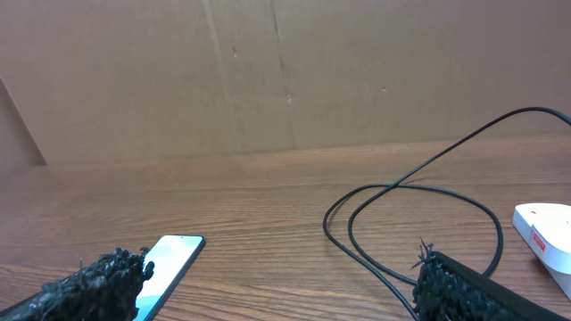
jaw tips to the white adapter seen at [554, 245] forward along the gripper's pointing direction: 4.8 inches
the white adapter seen at [554, 245] left/right of gripper: Right
